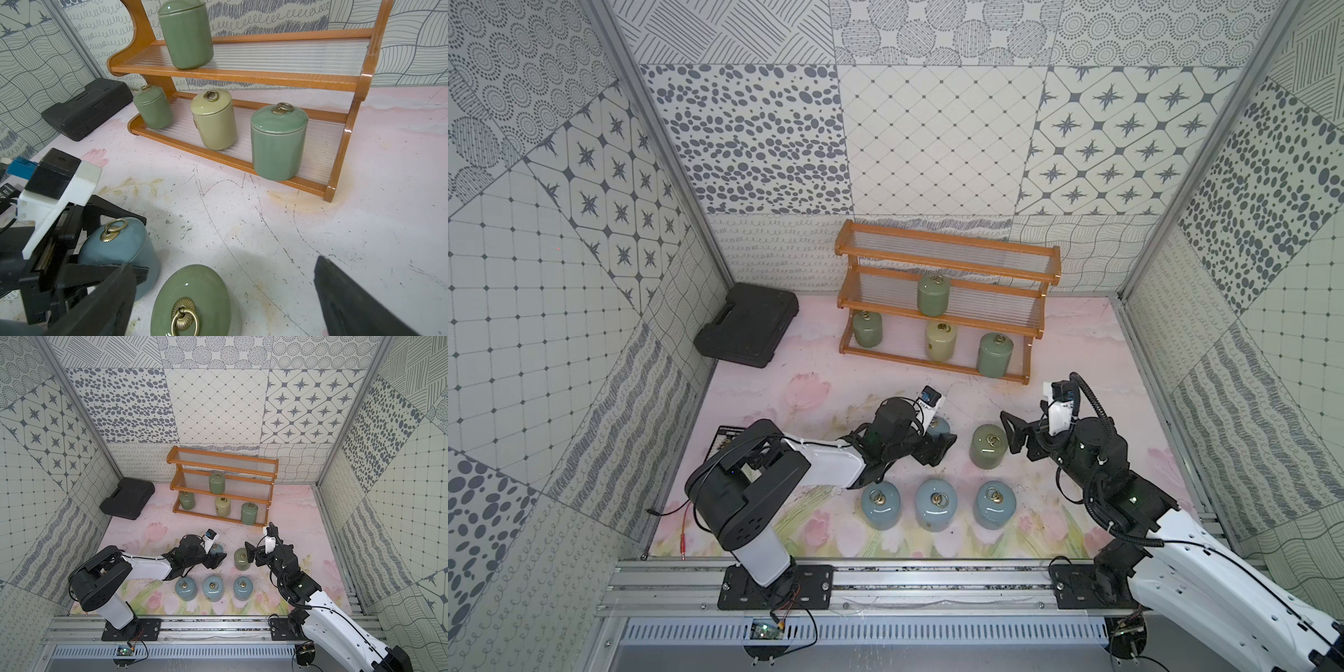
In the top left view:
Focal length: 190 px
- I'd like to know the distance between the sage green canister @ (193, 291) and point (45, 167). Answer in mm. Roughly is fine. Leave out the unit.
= 161
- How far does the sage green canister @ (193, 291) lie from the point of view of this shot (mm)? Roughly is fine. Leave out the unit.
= 174
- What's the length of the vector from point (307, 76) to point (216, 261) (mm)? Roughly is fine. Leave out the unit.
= 256
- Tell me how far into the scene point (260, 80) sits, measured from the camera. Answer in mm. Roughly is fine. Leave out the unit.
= 245
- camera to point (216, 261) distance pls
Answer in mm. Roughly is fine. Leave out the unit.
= 271
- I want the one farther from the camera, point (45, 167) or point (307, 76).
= point (307, 76)
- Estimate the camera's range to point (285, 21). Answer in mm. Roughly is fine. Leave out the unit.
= 428
